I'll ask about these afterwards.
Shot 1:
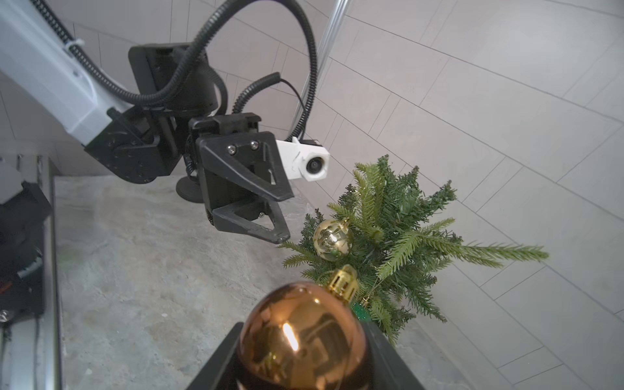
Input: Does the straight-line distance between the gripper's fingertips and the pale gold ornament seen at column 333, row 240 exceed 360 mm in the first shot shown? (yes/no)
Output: no
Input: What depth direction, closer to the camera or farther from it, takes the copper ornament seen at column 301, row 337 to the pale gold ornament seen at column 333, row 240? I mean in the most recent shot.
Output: farther
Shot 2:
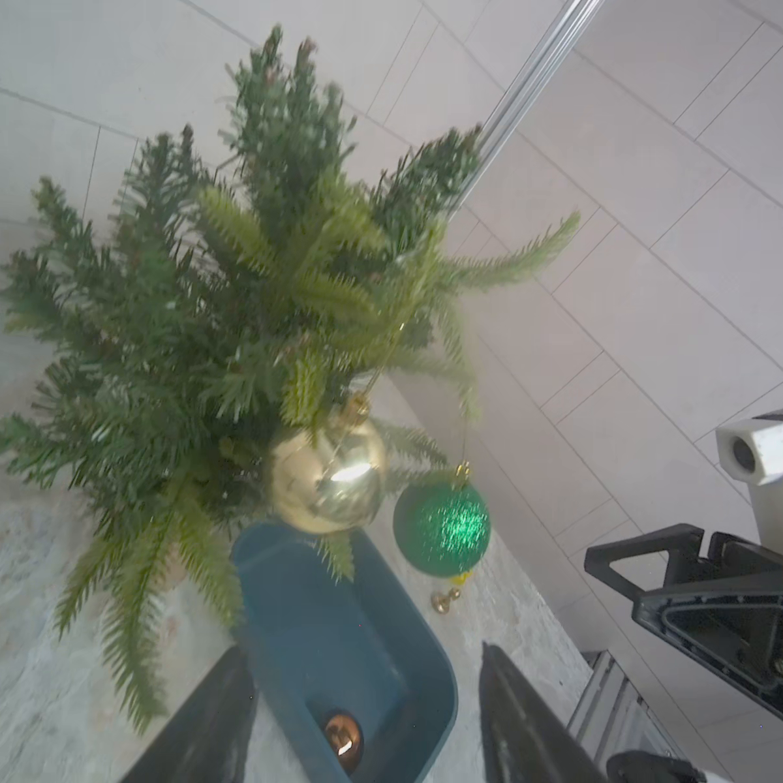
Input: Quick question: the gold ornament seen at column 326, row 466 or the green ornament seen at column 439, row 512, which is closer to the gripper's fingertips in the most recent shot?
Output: gold ornament
